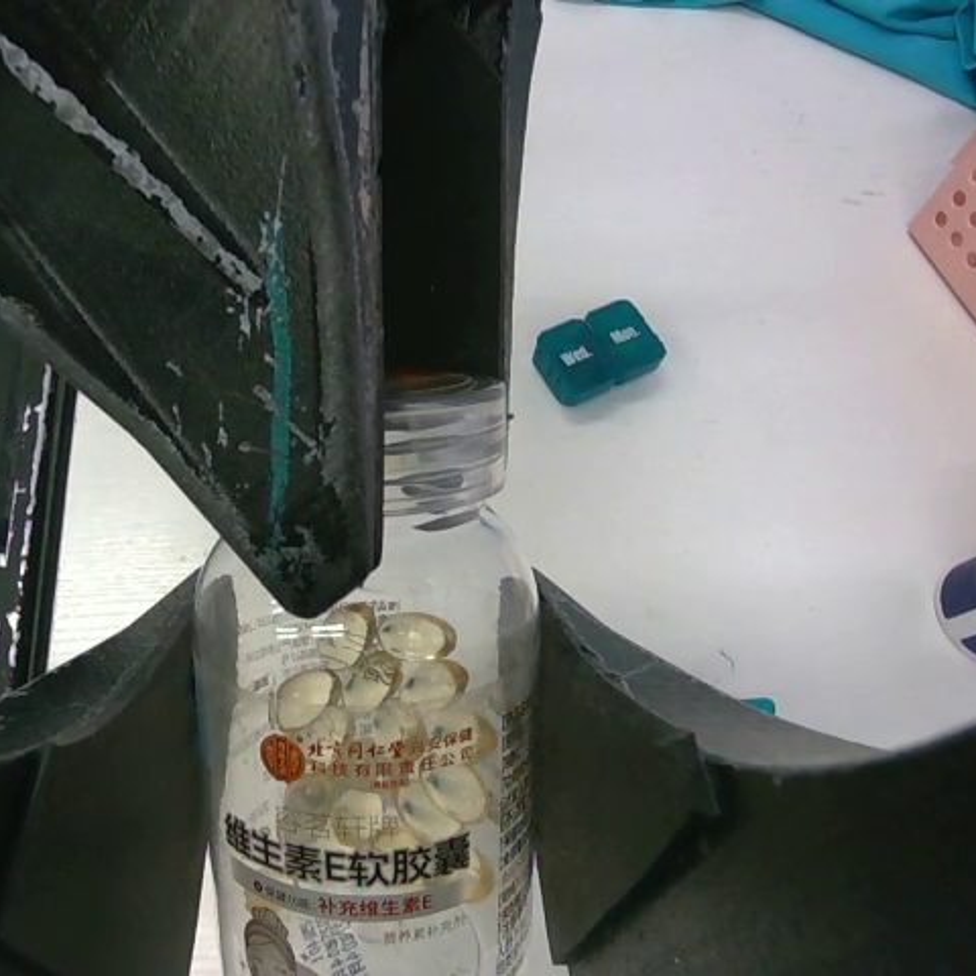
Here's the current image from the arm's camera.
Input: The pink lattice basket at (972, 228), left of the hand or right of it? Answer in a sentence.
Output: Horizontally, the pink lattice basket is offset from the gripper to the right.
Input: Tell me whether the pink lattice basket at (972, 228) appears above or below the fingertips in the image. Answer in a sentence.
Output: The pink lattice basket at (972, 228) appears above the fingertips in the image.
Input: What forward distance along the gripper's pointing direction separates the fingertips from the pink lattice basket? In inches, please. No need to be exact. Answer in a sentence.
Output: Looking down the gripper's axis, the fingertips are behind the pink lattice basket by 11 inches.
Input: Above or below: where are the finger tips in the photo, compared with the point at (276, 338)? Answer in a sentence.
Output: In the photo, the finger tips are below the point at (276, 338).
